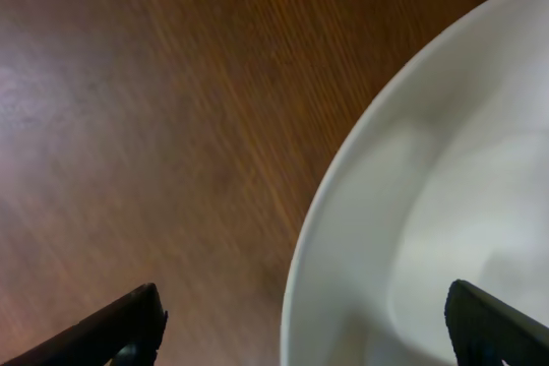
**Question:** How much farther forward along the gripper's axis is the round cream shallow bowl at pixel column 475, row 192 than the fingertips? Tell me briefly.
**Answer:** Looks like 50 mm.

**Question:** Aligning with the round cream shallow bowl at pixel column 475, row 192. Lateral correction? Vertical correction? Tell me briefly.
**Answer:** Approximately 70 mm to the right and 9 mm up.

